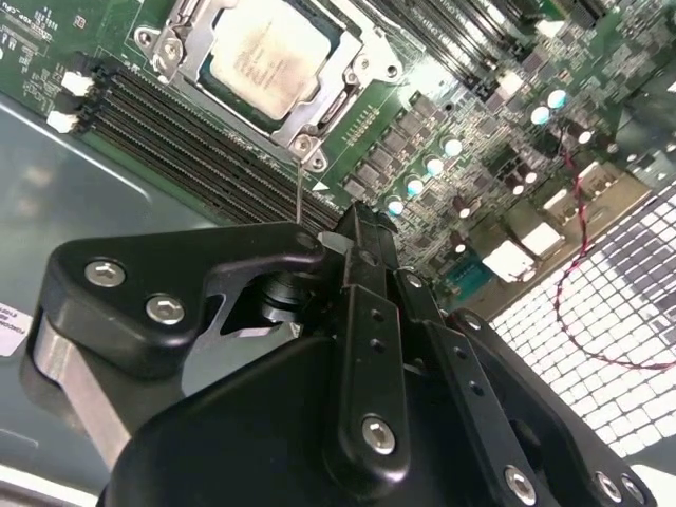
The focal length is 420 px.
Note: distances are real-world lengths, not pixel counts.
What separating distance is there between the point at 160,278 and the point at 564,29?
19.4 centimetres

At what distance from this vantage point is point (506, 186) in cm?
21.5

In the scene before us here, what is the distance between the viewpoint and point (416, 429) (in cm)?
7.5

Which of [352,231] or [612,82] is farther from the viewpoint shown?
[612,82]

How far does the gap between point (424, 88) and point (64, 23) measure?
0.160 metres

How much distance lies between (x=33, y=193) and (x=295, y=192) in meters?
0.115

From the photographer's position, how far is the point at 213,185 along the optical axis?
21.7 cm

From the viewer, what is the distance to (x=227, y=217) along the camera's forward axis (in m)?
0.229

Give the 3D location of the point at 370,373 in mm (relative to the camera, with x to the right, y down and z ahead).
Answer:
(6, 22, 74)

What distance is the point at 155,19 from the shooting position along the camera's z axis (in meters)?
0.177

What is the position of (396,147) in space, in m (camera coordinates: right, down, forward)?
(0.029, -0.050, 0.201)

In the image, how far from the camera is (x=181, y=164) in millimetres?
211

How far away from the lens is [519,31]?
17.5 centimetres

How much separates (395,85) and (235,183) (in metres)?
0.093

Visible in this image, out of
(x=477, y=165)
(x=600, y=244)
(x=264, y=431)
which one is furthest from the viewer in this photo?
(x=477, y=165)

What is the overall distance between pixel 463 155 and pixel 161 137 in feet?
0.491

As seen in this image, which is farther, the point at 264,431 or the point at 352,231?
the point at 352,231

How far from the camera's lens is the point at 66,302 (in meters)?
0.064

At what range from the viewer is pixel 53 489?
0.103 metres

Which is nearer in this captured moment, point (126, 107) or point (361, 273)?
point (361, 273)

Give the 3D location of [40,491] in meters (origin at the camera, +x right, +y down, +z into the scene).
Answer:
(-0.074, 0.060, 0.103)

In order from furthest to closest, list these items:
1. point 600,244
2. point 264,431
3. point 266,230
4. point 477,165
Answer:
1. point 477,165
2. point 600,244
3. point 266,230
4. point 264,431
